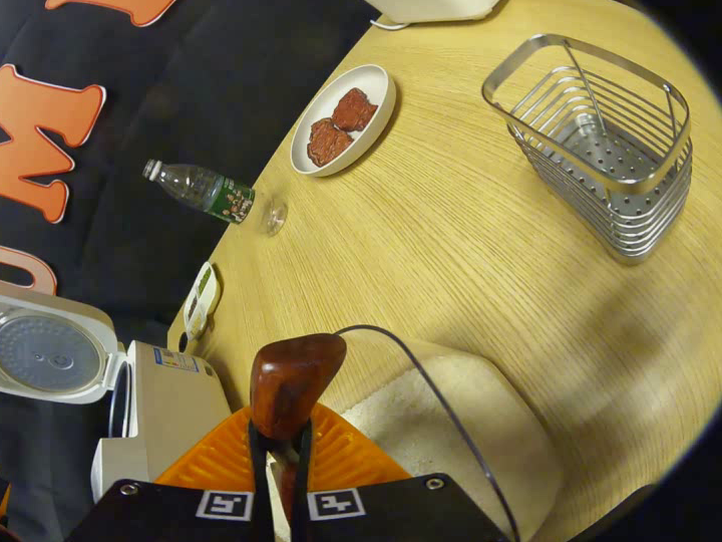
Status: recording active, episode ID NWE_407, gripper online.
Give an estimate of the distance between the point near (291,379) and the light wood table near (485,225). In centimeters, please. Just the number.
20.1
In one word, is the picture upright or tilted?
Tilted
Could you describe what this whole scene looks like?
A tilted view shows a light wood table with a metal wire basket, a white dish holding two reddish-brown pieces, a clear bottle with a green label and a white appliance with its lid open. Orange gripper fingers hold a reddish-brown object in the foreground. Behind the table is a dark backdrop with large orange letters.
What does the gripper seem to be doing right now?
Holding a reddish-brown object
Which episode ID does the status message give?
NWE_407
